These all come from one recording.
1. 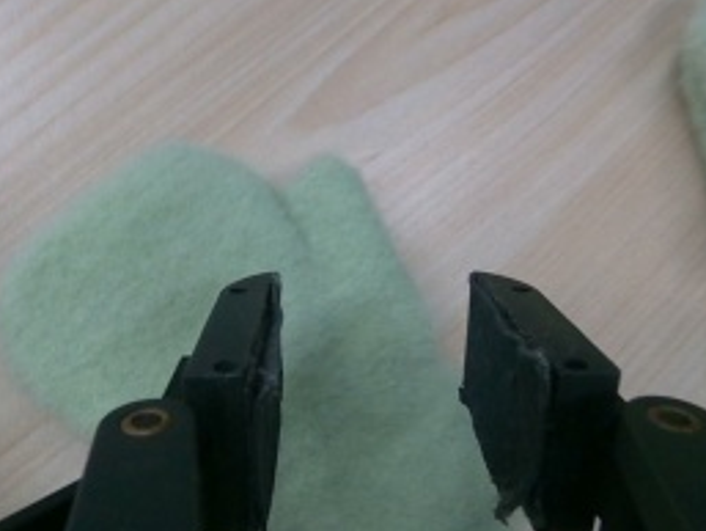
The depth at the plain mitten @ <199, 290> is 12.6 centimeters.
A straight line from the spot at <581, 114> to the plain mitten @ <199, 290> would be 11.4 centimeters long.
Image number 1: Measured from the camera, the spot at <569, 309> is 14.9 centimeters away.
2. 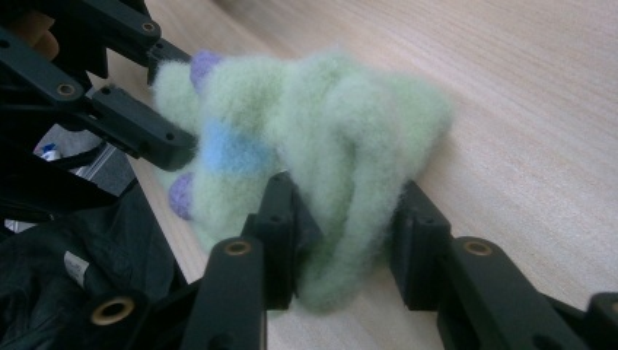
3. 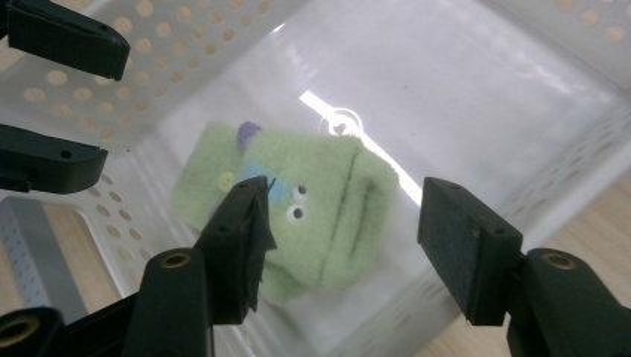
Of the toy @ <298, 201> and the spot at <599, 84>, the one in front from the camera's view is the toy @ <298, 201>.
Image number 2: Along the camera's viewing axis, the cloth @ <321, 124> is 8.6 centimeters out.
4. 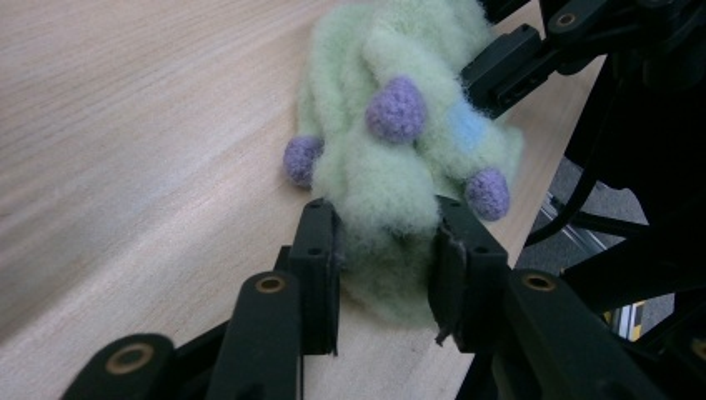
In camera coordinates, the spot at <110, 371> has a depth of 5.0 centimeters.
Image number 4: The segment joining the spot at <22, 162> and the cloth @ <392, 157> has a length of 9.5 centimeters.
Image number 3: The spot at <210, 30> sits 21.3 centimeters from the camera.
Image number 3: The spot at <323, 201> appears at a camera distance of 15.0 centimeters.
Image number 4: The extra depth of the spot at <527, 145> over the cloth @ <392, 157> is 10.2 centimeters.
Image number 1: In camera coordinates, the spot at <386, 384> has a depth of 13.4 centimeters.
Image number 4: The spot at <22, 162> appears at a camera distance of 9.3 centimeters.
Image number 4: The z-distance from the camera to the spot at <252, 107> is 12.9 centimeters.
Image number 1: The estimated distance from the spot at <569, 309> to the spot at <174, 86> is 12.2 centimeters.
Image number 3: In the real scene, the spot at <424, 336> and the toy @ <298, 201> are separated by 8.4 centimeters, point to point.
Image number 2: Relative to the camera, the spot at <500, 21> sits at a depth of 11.8 centimeters.
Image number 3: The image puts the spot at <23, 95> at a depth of 16.9 centimeters.
